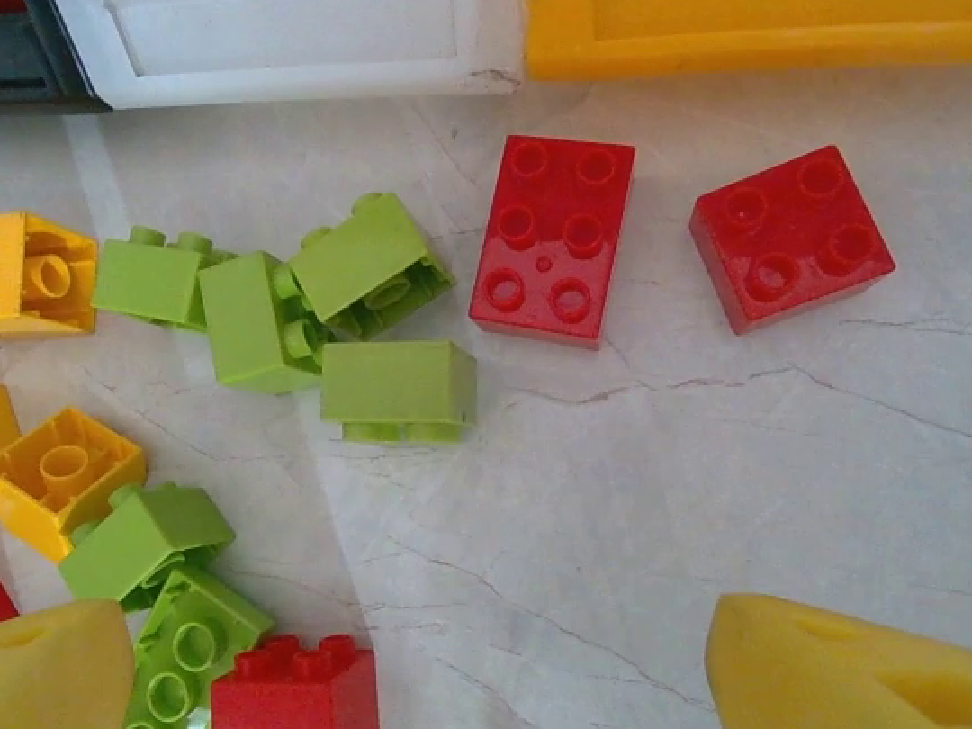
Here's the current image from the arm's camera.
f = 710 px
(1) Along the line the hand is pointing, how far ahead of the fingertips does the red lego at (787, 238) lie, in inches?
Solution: The red lego at (787, 238) is 3.3 inches ahead.
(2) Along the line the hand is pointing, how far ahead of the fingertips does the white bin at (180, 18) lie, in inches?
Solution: The white bin at (180, 18) is 5.3 inches ahead.
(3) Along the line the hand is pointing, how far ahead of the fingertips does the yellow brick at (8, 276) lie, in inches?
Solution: The yellow brick at (8, 276) is 4.9 inches ahead.
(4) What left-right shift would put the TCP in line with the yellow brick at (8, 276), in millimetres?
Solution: It comes to 117 millimetres left.
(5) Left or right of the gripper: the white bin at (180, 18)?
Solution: The white bin at (180, 18)? left.
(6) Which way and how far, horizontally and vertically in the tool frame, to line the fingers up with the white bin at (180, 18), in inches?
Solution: Shift 2.4 inches left and 2.9 inches up.
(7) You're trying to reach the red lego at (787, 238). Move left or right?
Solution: For the red lego at (787, 238), it's right.
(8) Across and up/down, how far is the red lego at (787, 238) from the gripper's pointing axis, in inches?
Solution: Move 3.3 inches right and 1.2 inches up.
